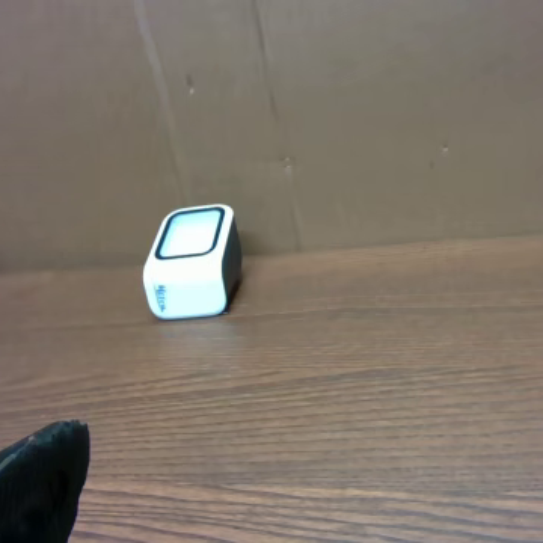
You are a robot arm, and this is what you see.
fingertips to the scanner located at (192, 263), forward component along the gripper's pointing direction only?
Close to 39.6 centimeters.

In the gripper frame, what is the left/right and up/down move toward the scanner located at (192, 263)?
Move the gripper 14.0 centimeters left and 13.5 centimeters down.

